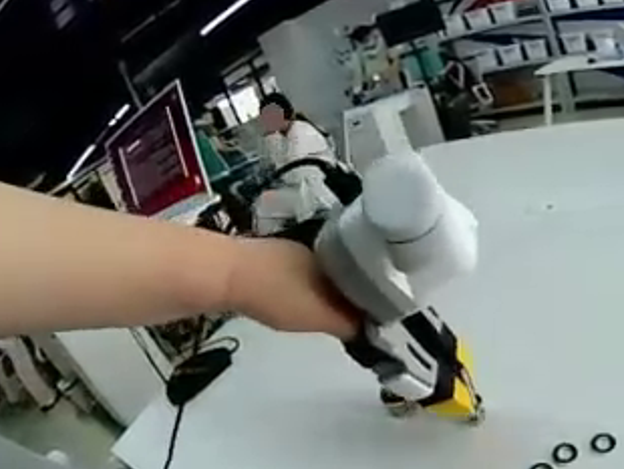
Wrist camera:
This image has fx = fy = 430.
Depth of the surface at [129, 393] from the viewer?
The camera is 6.5 ft from the surface at [129, 393].
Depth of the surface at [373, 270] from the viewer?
The camera is 0.7 ft from the surface at [373, 270].
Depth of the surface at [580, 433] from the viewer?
The camera is 0.8 ft from the surface at [580, 433].
